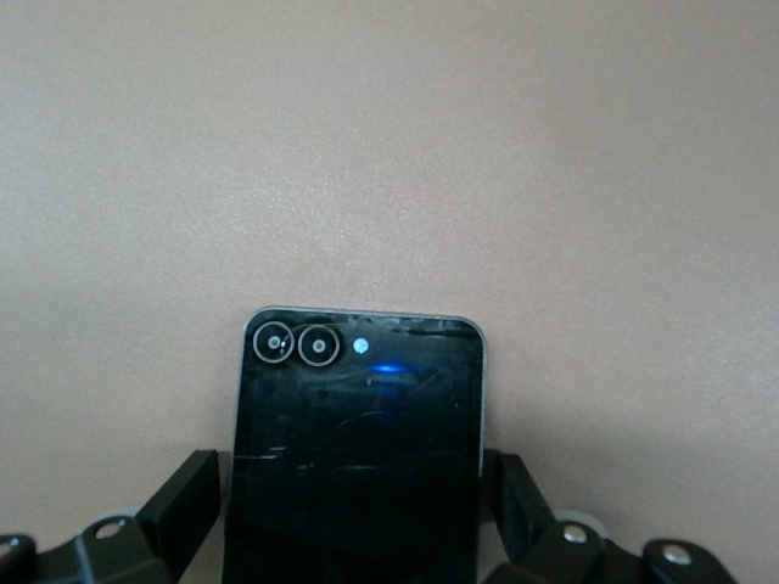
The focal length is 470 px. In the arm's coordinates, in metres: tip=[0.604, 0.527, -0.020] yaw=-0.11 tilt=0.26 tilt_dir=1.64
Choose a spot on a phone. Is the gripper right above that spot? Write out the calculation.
Phone: at (356, 475)
Going straight down, the gripper lands at: (361, 465)
Offset right in the picture ≈ 0.001 m
Offset up in the picture ≈ 0.002 m
Picture right, in the arm's axes = (cos(yaw), sin(yaw)) = (cos(-0.11), sin(-0.11)) = (0.994, -0.110)
Picture up, in the arm's axes = (-sin(yaw), cos(yaw)) = (0.110, 0.994)
Move = offset right × picture right + offset up × picture up = 0.001 × (0.994, -0.110) + 0.002 × (0.110, 0.994) = (0.001, 0.002) m
Target = tip + move = (0.604, 0.527) + (0.001, 0.002) = (0.605, 0.529) m
Length of the move = √(0.001² + 0.002²) = 0.002 m
Lined up (within 0.02 m)? 0.002 < 0.02, so yes
